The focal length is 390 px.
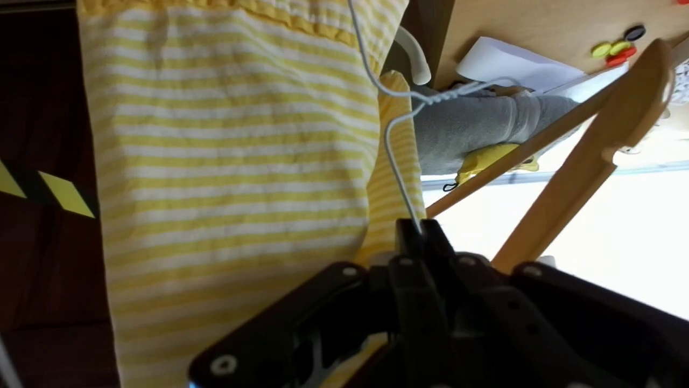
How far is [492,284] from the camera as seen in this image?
0.112 metres

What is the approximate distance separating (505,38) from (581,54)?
0.175 metres

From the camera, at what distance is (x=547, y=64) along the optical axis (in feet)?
2.463

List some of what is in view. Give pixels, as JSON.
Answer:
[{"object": "wooden hanger", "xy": [576, 178]}, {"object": "thin wire clothes hanger", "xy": [399, 178]}]

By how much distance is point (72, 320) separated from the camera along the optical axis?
97.2 centimetres

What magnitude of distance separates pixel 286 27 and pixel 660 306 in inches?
45.03

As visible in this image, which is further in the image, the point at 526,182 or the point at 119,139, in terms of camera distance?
the point at 526,182

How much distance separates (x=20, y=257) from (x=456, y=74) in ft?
3.822

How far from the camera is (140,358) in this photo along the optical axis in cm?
11.9

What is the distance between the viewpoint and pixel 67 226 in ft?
3.493

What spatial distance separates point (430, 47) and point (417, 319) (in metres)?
0.758

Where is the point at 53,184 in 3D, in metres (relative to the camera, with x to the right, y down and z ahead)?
(-0.457, -0.020, 0.615)

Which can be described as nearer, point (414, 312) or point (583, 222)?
point (414, 312)

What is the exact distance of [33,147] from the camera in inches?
46.03

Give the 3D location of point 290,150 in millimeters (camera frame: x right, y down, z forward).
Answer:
(-22, -18, 151)

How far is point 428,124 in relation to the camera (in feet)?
2.619

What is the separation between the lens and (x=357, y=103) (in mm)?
177
